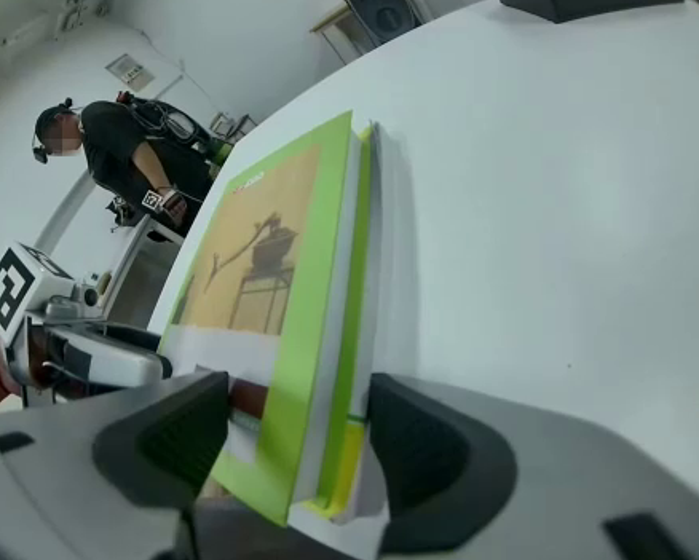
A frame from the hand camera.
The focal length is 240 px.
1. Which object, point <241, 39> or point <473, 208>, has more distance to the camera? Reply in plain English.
Point <241, 39> is more distant.
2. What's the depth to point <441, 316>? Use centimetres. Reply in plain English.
I'd estimate 12.7 centimetres.
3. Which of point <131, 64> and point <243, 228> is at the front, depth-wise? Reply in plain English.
Closer: point <243, 228>
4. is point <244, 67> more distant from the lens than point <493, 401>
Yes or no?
Yes
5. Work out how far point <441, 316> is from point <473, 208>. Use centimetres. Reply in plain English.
Roughly 6.9 centimetres in a straight line.
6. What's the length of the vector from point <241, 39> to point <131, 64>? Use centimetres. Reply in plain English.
Looks like 151.6 centimetres.
